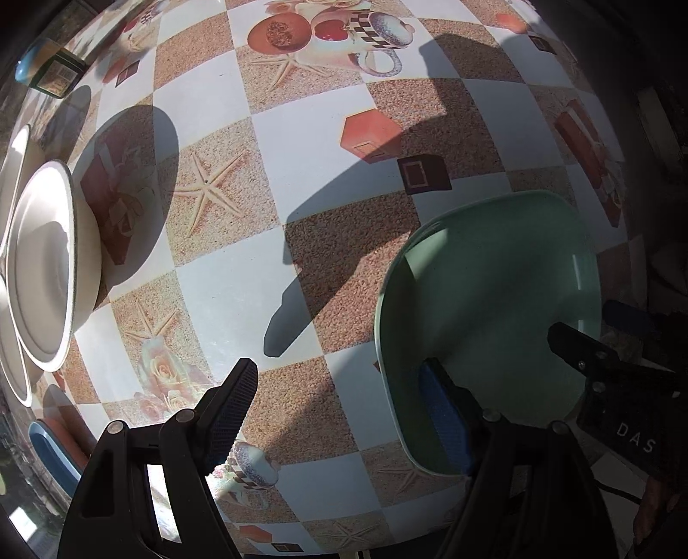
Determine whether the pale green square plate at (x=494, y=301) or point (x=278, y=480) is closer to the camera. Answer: pale green square plate at (x=494, y=301)
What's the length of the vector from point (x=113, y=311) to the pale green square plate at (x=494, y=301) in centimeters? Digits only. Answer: 20.9
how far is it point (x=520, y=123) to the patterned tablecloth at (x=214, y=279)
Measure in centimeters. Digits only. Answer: 19.3
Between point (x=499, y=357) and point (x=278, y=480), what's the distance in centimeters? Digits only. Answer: 14.7
